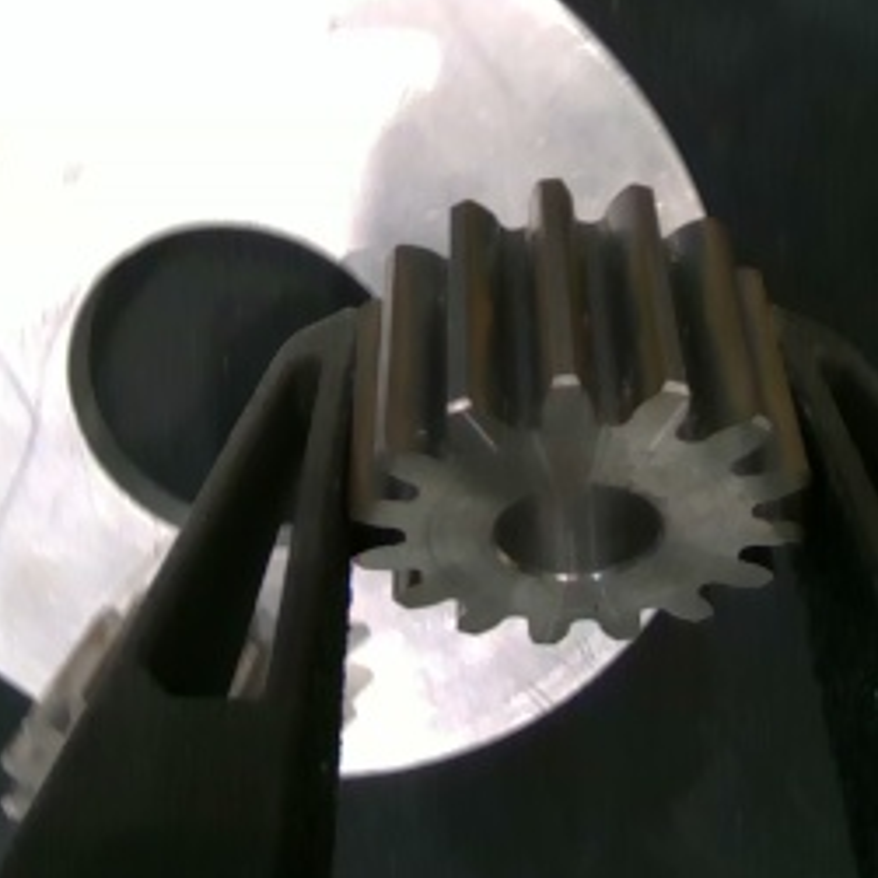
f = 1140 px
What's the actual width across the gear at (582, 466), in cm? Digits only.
3.7
